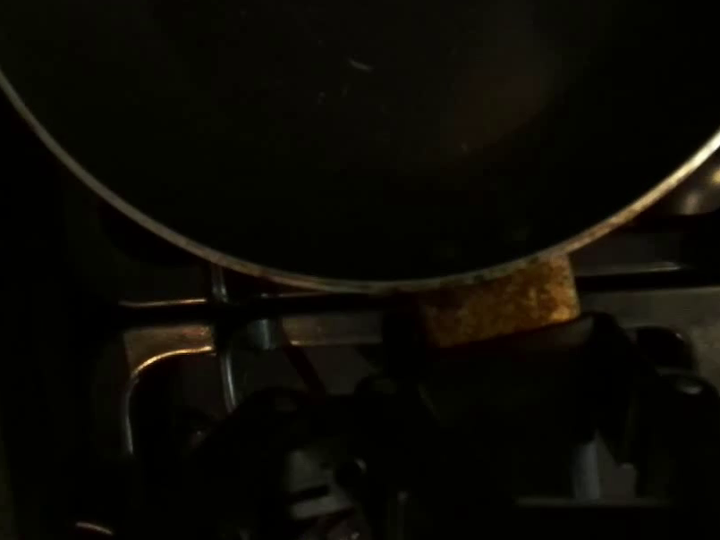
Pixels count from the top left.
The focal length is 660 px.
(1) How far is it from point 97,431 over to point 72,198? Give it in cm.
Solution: 8.4 cm.
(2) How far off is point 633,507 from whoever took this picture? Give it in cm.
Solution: 9.4 cm.
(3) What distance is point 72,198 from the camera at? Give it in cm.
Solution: 23.9 cm.
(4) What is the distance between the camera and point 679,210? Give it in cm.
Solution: 22.1 cm.
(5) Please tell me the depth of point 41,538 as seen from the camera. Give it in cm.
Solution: 28.2 cm.
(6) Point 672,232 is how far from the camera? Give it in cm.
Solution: 22.3 cm.
